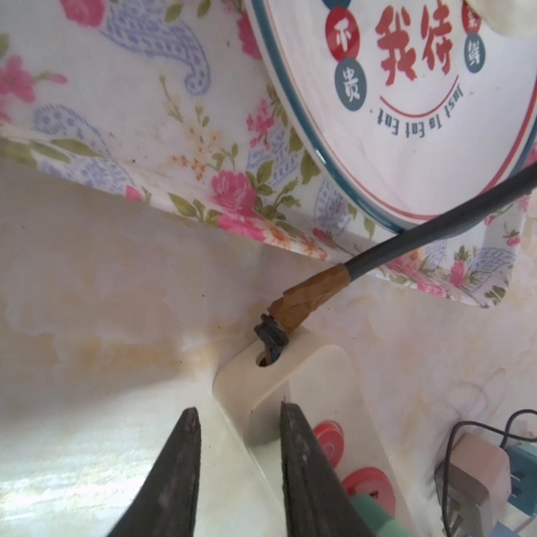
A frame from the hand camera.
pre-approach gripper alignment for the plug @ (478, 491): Right 15.8 cm and down 12.5 cm
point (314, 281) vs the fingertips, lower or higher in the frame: Higher
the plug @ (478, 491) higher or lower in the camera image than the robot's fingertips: Lower
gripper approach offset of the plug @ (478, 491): 4.7 cm
